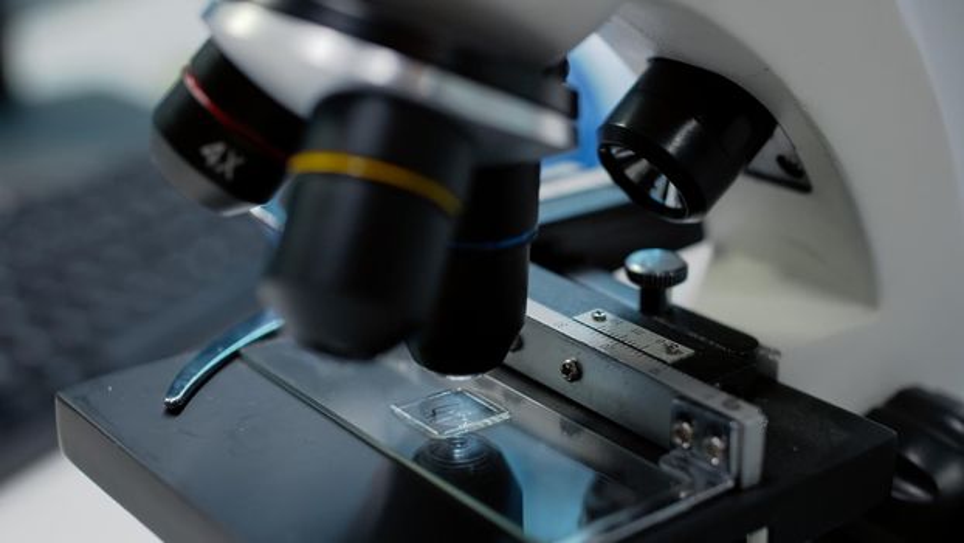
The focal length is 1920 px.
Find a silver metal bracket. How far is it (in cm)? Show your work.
Pixel: (640, 387)
Opposite edges: (526, 325), (761, 455)
Size in pixels = √((761 − 526)² + (455 − 325)²) = 269 px
Real size ≈ 4.4 cm
Distance from the camera = focal length × real size ÷ size in pixels = 1920 × 4.4 ÷ 269 = 31.4 cm
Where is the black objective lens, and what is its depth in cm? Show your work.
Pixel: (368, 224)
Opposite edges: (330, 351), (405, 103)
Size in pixels = √((405 − 330)² + (351 − 103)²) = 259 px
Real size ≈ 3.4 cm
Distance from the camera = focal length × real size ÷ size in pixels = 1920 × 3.4 ÷ 259 = 25.2 cm
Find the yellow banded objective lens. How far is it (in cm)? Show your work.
Pixel: (375, 176)
Opposite edges: (292, 157), (461, 202)
Size in pixels = √((461 − 292)² + (202 − 157)²) = 175 px
Real size ≈ 2.3 cm
Distance from the camera = focal length × real size ÷ size in pixels = 1920 × 2.3 ÷ 175 = 25.2 cm
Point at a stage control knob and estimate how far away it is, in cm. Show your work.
Pixel: (656, 276)
Opposite edges: (654, 314), (657, 249)
Size in pixels = √((657 − 654)² + (314 − 249)²) = 65 px
Real size ≈ 1.2 cm
Distance from the camera = focal length × real size ÷ size in pixels = 1920 × 1.2 ÷ 65 = 35.4 cm
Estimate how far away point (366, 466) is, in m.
0.31
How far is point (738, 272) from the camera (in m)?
0.39
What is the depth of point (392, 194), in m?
0.25
